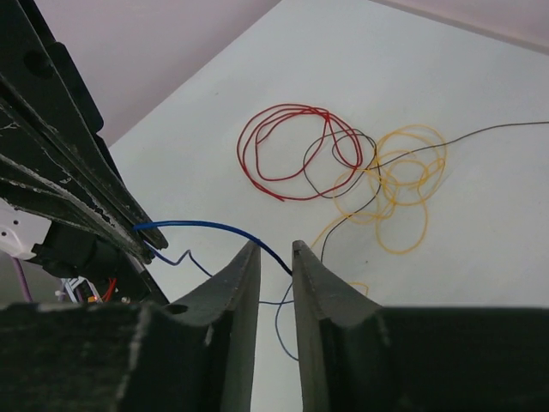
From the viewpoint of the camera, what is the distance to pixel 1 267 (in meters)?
0.66

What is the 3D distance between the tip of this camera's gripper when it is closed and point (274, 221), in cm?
38.0

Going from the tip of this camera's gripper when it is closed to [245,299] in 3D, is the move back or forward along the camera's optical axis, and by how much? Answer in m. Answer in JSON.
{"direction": "back", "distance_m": 0.064}

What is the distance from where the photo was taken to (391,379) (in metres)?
0.03

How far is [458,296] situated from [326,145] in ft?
0.99

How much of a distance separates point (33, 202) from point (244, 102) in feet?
1.86

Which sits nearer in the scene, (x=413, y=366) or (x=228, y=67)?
(x=413, y=366)

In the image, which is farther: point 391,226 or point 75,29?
point 75,29

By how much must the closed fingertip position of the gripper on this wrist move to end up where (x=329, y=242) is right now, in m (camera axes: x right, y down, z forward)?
(0.076, 0.033, 0.339)

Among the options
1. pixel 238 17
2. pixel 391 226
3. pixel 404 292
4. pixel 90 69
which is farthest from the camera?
pixel 238 17

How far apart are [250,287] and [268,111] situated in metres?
0.59

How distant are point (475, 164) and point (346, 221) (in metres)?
0.20

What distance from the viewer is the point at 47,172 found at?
121 mm

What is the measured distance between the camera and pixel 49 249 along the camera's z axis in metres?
0.44

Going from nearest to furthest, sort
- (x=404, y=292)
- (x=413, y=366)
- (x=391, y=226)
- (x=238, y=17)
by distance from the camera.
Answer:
(x=413, y=366), (x=404, y=292), (x=391, y=226), (x=238, y=17)

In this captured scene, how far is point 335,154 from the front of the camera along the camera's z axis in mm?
554

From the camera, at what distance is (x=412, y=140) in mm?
527

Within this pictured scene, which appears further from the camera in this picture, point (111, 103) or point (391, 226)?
point (111, 103)

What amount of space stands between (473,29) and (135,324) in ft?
2.48

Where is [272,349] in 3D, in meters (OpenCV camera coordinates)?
(-0.008, 0.187, 0.442)

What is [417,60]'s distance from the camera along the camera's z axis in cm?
60.1

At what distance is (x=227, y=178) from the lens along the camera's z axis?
59.6cm

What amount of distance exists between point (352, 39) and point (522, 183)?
1.376ft

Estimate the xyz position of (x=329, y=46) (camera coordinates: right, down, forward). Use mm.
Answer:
(105, -330, 682)

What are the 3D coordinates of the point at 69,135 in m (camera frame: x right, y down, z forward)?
(-0.077, -0.027, 0.123)

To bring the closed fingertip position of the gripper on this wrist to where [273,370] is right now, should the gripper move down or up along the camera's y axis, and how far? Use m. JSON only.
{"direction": "down", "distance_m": 0.192}

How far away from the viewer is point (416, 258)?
0.44 metres
